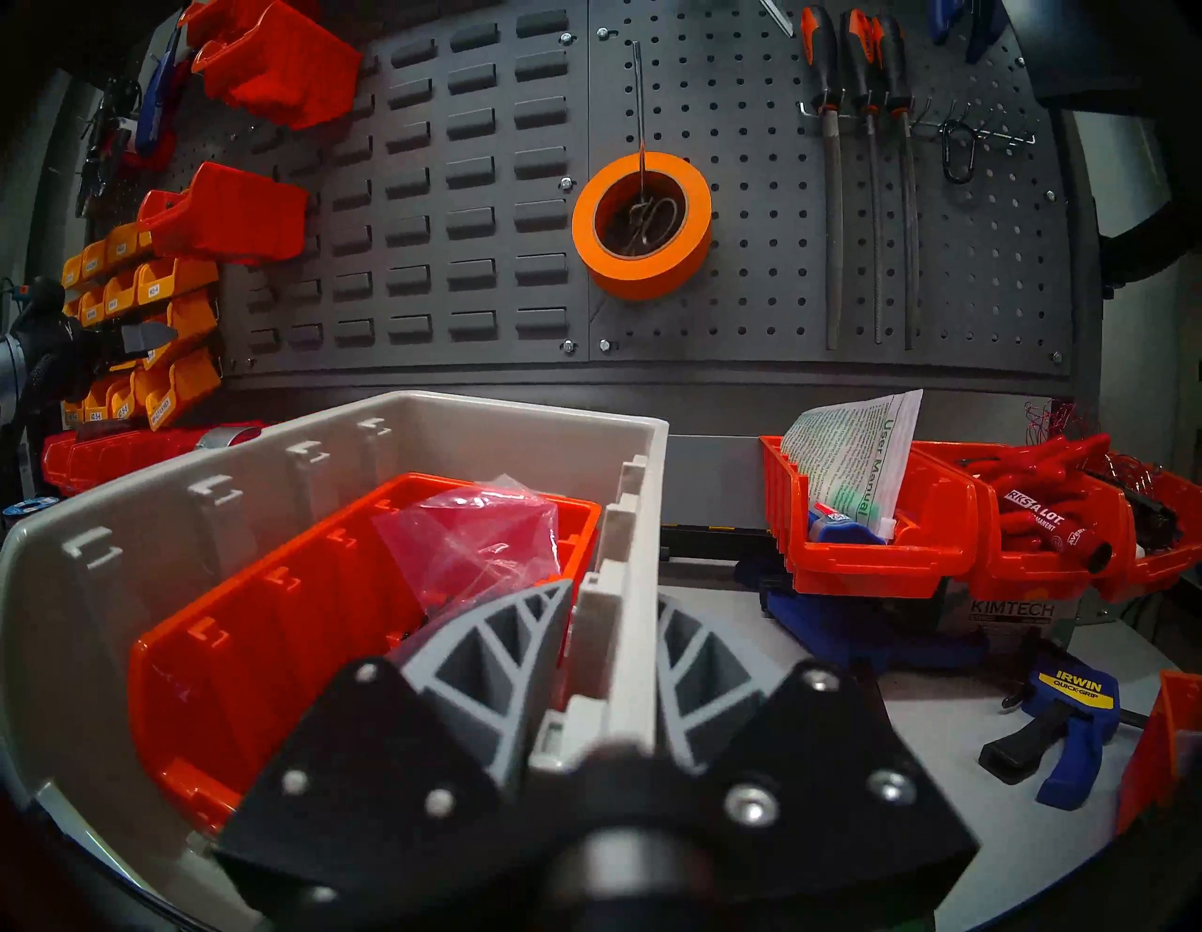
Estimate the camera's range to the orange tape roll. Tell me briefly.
Depth: 34.8cm.
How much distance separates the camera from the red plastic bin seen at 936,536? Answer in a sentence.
I'd say 24.4cm.
